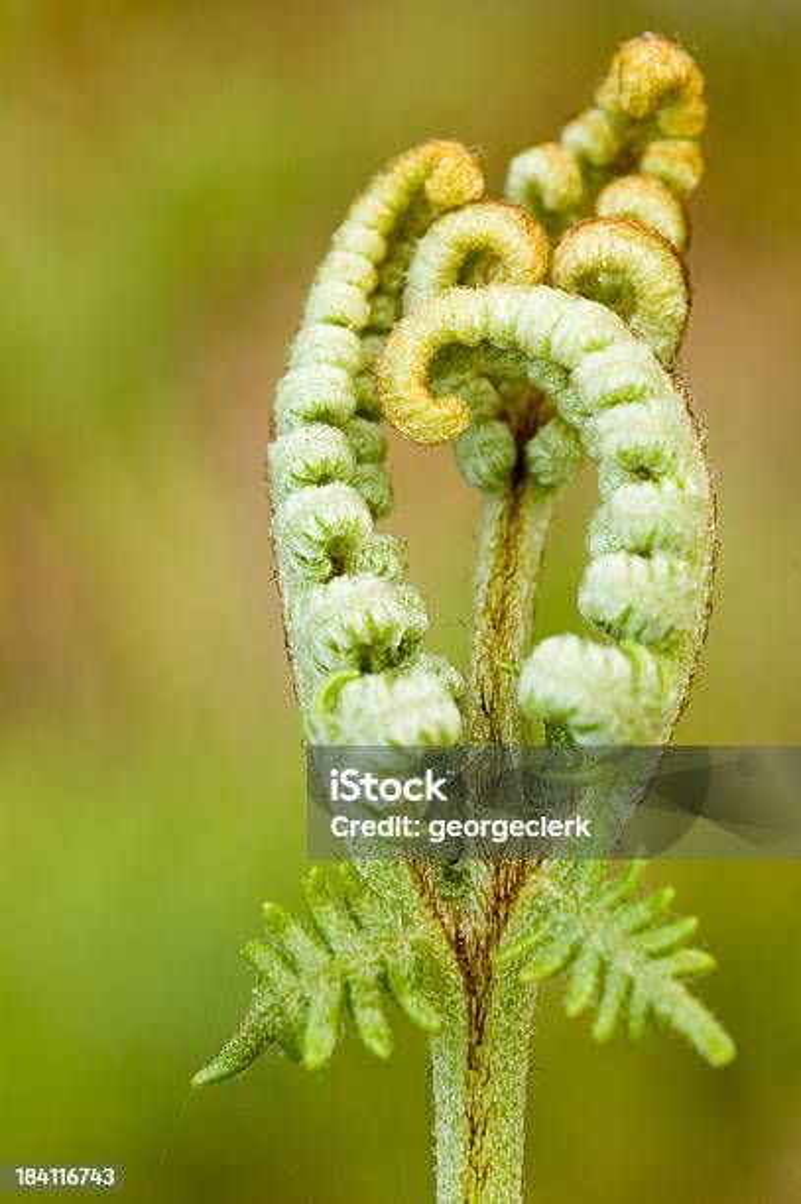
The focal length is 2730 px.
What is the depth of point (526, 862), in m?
0.180
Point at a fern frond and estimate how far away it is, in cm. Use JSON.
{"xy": [327, 976], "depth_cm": 17.2}
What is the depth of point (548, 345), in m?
0.176
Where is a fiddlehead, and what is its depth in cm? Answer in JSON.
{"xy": [628, 459], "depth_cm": 17.2}
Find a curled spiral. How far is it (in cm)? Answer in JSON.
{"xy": [353, 473], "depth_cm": 18.2}
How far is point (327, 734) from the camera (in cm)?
17.0
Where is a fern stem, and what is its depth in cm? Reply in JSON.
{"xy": [506, 597], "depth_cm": 19.5}
